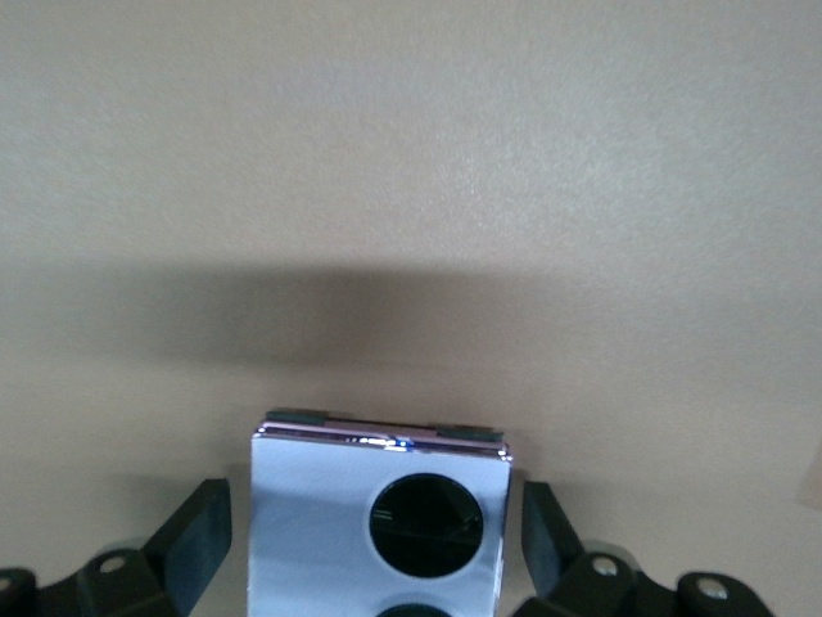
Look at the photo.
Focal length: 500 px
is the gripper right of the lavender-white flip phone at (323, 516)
Yes.

